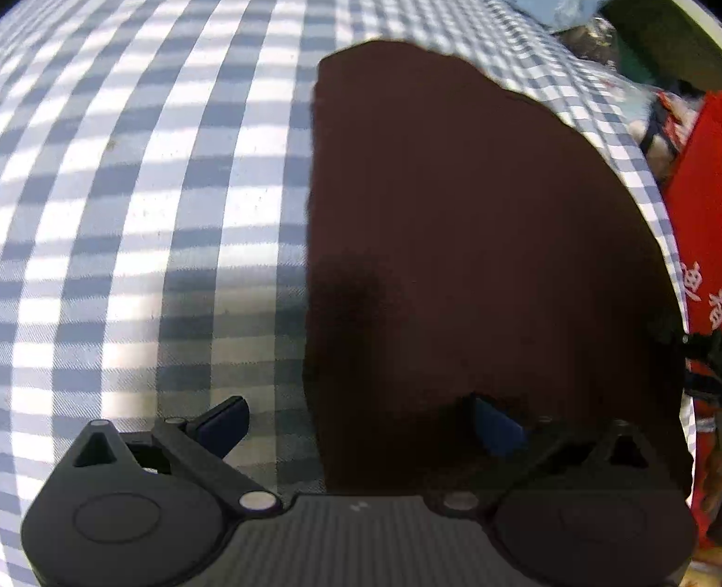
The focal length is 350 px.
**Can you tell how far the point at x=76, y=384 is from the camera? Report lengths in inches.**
About 5.2 in

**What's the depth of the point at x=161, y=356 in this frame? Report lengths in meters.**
About 0.153 m

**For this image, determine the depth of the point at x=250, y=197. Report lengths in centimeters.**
About 19.5 cm

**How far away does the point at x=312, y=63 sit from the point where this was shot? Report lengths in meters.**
About 0.250 m

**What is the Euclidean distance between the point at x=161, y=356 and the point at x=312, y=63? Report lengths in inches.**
About 10.1 in

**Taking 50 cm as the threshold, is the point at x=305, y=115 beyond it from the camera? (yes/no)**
No

